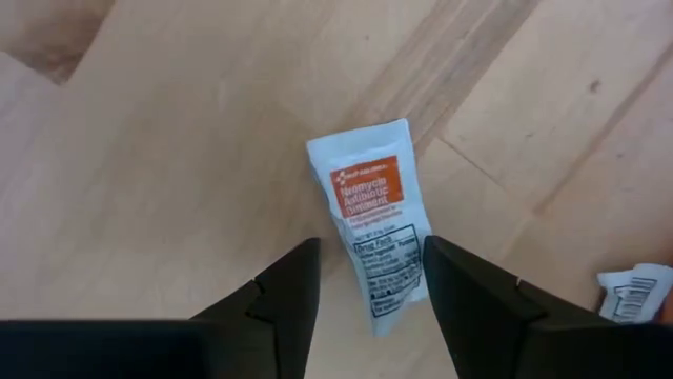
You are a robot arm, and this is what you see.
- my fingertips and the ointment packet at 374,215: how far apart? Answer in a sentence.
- From the end effector fingertips to the ointment packet at 374,215 it is 1.1 cm.
